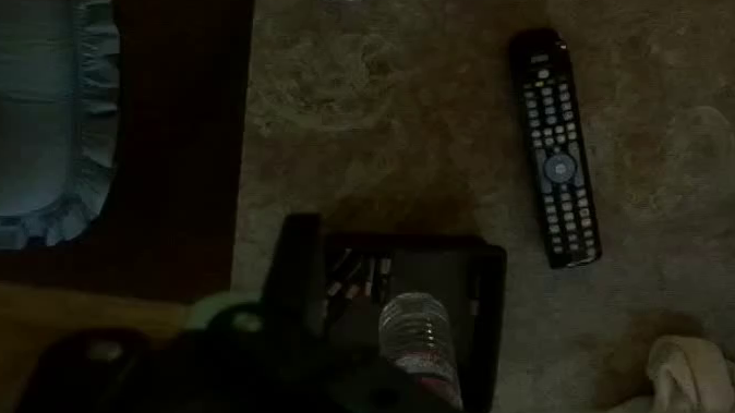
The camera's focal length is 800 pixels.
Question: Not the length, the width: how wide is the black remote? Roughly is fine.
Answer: 48mm

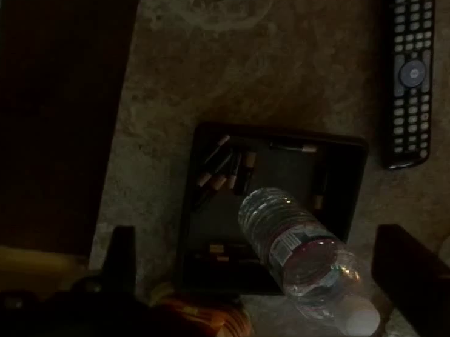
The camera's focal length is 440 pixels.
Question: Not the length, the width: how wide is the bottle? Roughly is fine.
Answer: 58mm

